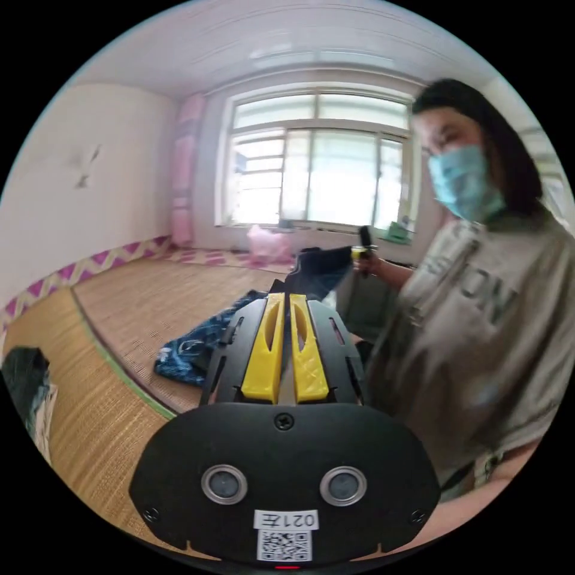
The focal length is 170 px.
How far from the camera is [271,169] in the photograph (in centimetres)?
169.3

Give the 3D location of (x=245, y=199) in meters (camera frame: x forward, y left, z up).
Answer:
(1.899, 0.579, 1.182)

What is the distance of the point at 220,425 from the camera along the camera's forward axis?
4.2 centimetres

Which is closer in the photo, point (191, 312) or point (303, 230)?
point (191, 312)

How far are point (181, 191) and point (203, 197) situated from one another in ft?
1.10

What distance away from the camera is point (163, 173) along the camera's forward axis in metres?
1.53

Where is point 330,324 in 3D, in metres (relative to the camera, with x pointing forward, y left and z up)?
(0.093, -0.022, -0.018)

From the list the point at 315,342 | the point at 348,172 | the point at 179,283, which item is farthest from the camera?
the point at 348,172

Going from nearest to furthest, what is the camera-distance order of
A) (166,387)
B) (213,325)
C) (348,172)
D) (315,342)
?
1. (315,342)
2. (166,387)
3. (213,325)
4. (348,172)

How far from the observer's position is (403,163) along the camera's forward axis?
1.26 metres

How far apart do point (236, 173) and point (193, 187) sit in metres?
0.63

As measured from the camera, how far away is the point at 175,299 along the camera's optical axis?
2.557 feet

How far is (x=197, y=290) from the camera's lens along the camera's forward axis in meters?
0.89

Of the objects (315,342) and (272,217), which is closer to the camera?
(315,342)

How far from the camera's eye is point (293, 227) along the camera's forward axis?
69.83 inches

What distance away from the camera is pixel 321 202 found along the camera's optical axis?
1.72 m

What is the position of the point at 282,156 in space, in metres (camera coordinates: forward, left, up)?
(1.588, 0.107, 1.596)

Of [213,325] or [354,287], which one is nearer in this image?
[213,325]

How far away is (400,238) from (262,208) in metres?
1.61

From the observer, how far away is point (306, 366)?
0.07 meters

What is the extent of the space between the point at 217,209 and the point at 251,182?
54.6 centimetres

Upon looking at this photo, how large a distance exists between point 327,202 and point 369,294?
1.11 metres

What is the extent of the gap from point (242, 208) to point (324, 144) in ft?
4.17
